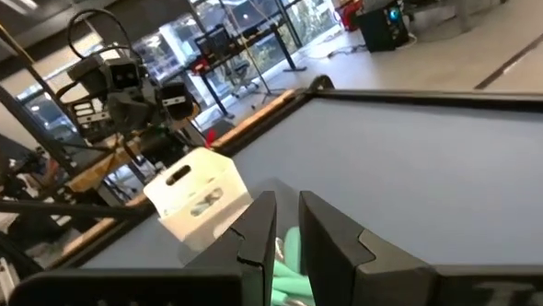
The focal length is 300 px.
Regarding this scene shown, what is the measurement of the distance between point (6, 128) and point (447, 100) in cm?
328.6

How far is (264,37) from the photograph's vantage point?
412.8cm

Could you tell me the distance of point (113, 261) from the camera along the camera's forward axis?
22.10 inches

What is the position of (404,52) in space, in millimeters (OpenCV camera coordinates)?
(1355, -1028, 3091)

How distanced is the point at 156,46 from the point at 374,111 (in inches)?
155.03

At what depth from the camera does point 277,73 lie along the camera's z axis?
4.30 meters

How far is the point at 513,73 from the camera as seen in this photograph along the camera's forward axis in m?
1.86

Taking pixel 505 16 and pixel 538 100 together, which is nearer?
pixel 538 100

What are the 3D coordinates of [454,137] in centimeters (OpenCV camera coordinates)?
(23.1, -1.9, 38.2)

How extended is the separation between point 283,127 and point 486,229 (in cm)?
49.3

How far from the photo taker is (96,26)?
12.428ft

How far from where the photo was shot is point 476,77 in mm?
2020

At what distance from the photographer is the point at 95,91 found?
0.46 m

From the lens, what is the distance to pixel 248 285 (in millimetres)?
36

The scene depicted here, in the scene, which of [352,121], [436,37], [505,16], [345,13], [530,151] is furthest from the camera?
[345,13]

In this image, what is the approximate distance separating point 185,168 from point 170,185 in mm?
45

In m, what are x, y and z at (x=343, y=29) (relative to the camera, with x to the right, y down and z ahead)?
(1.041, -1.790, 4.377)

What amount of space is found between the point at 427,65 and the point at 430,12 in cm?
104.7

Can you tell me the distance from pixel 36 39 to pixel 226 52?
2.29 meters

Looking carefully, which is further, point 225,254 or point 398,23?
point 398,23

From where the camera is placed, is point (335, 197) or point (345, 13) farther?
point (345, 13)

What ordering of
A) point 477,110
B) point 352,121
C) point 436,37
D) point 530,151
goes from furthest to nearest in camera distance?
point 436,37, point 352,121, point 477,110, point 530,151

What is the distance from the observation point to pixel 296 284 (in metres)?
0.26
